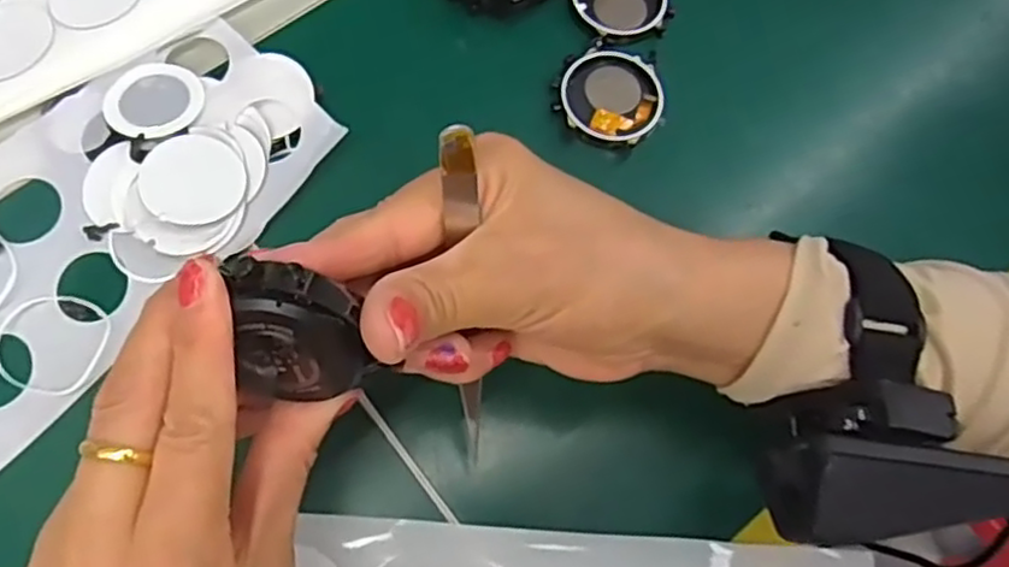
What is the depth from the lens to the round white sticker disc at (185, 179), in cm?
31.7
